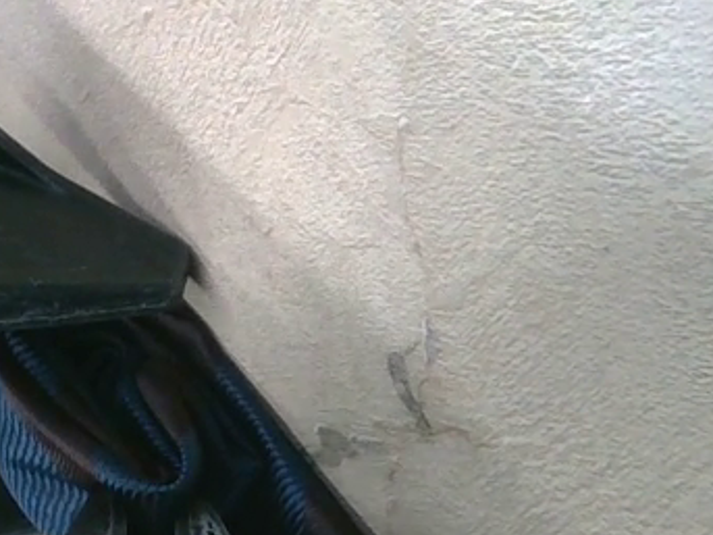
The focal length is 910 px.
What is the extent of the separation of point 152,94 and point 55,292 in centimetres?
3.8

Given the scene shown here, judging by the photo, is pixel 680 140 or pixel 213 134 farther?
pixel 213 134

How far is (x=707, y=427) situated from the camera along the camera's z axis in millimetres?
102

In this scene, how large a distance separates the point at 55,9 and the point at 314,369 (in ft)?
0.271

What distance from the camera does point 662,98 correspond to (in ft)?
0.315

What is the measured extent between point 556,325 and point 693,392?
1.6 centimetres

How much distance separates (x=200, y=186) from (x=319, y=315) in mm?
30

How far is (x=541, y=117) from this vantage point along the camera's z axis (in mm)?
105

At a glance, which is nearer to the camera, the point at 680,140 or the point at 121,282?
the point at 680,140

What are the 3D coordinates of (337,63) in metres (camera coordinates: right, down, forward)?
(-0.003, -0.027, 0.121)

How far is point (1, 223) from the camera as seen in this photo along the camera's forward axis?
134mm

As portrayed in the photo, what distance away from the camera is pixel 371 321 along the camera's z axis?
0.422 feet

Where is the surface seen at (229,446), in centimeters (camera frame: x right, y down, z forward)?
(-2.1, 2.9, 14.6)

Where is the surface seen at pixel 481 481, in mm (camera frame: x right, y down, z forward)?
(16, 28, 124)

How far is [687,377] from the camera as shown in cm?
10.2

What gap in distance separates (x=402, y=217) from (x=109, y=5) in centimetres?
6.7

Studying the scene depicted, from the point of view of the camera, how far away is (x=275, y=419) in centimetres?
14.8

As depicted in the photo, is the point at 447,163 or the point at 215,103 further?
the point at 215,103

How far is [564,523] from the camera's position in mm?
117

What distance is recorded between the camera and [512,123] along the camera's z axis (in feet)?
0.351

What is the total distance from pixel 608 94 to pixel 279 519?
8.1 cm
